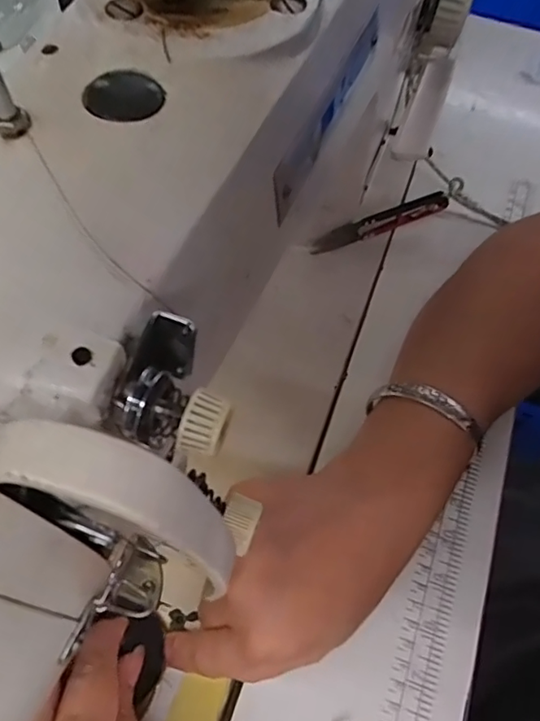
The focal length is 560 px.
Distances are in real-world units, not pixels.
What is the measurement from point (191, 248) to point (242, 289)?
0.133 feet

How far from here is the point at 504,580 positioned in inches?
17.73

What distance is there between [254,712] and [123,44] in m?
0.292

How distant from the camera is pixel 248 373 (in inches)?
14.15

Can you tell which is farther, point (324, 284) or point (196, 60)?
point (324, 284)

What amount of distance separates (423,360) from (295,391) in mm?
87

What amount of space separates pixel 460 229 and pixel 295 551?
298mm

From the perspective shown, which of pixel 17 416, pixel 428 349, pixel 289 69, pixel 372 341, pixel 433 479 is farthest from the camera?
pixel 372 341

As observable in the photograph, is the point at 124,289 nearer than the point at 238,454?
Yes

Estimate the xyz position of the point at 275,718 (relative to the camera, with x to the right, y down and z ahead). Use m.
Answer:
(0.003, 0.176, 0.275)

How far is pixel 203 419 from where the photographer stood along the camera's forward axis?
0.122 meters

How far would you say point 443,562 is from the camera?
0.316 metres

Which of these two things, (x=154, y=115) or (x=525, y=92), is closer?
(x=154, y=115)

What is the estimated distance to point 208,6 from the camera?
16.7 centimetres

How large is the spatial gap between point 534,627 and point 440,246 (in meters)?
0.304

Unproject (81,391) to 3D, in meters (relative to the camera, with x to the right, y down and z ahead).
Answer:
(-0.039, 0.006, 0.115)

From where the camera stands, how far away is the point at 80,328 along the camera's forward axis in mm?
120

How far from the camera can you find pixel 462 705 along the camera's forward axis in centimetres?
28.3

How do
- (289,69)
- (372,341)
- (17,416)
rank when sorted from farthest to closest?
(372,341) → (289,69) → (17,416)

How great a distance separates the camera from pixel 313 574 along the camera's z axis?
9.47 inches

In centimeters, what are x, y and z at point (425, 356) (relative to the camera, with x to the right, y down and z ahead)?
(8.7, -0.2, 31.2)

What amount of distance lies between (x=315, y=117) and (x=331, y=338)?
0.196 m

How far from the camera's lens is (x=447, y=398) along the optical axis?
286mm
